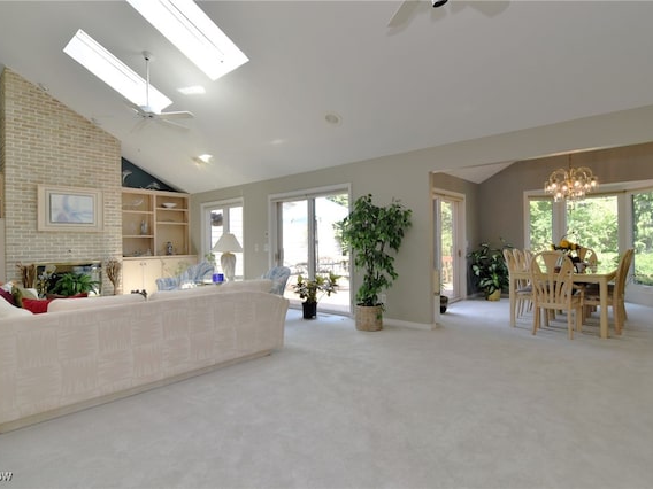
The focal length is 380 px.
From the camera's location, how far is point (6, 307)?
2.36 metres

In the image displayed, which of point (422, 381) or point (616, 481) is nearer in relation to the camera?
point (616, 481)

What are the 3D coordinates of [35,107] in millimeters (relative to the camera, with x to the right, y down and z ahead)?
(-4702, -2215, 5969)

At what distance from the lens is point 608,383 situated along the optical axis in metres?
2.98

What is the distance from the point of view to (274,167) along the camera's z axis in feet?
20.3

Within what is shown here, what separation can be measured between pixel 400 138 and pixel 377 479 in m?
3.89

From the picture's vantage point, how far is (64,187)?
6246 mm

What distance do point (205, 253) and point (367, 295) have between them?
449cm

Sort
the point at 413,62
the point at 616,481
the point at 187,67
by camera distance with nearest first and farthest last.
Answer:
the point at 616,481
the point at 413,62
the point at 187,67

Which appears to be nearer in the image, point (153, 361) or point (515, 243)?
point (153, 361)

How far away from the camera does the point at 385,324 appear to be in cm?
515

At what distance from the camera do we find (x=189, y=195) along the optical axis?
27.1ft

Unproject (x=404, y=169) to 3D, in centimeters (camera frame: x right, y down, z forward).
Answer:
(102, -100, 503)

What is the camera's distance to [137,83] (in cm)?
515

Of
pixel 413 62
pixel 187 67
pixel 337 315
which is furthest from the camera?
pixel 337 315

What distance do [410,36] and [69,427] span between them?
3867mm

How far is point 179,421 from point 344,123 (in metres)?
3.69

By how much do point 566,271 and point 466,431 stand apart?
294 cm

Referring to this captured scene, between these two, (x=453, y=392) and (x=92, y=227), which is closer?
(x=453, y=392)

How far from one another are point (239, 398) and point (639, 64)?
413 cm

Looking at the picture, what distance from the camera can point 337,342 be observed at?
4212 mm

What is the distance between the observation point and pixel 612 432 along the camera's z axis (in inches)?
88.4

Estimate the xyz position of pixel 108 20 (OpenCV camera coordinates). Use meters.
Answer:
(-2.30, -2.37, 3.92)
